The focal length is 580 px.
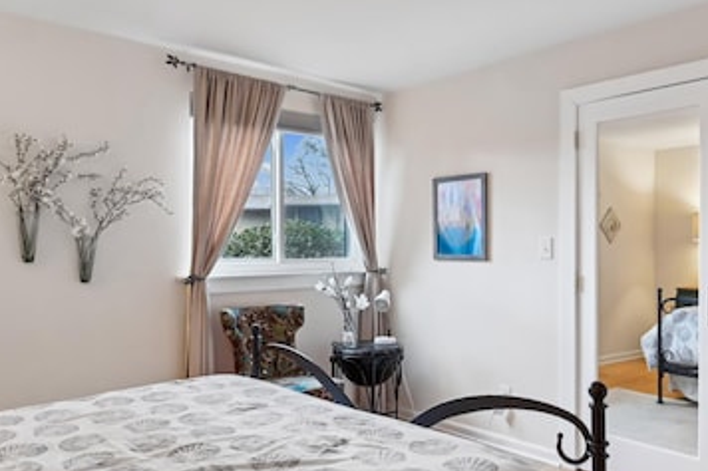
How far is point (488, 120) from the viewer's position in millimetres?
3939

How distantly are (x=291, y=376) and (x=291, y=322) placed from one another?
0.36 meters

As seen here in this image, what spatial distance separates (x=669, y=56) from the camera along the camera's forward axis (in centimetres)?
305

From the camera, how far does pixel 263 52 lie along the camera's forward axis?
145 inches

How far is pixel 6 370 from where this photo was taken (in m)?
2.99

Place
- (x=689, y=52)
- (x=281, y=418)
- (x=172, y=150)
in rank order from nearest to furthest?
(x=281, y=418) < (x=689, y=52) < (x=172, y=150)

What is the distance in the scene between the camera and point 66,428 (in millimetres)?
1867

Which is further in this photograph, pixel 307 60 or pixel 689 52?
pixel 307 60

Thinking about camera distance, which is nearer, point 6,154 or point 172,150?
point 6,154

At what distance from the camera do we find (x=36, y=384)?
10.1 ft

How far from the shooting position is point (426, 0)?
293cm

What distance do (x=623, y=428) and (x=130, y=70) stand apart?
3494 mm

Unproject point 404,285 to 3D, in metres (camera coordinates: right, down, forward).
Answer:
(0.40, 0.39, 4.50)

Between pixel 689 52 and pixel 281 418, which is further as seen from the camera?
pixel 689 52

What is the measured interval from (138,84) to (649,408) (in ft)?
11.3

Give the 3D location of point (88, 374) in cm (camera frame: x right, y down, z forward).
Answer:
(-147, 78, 324)

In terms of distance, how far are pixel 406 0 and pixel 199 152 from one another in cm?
156

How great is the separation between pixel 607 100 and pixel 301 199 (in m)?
2.17

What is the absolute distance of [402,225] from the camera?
4511mm

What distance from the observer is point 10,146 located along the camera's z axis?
305 centimetres

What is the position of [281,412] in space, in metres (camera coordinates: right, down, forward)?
(-0.25, 0.62, 2.03)

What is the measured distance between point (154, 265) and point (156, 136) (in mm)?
781

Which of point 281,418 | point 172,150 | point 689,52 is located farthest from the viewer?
point 172,150
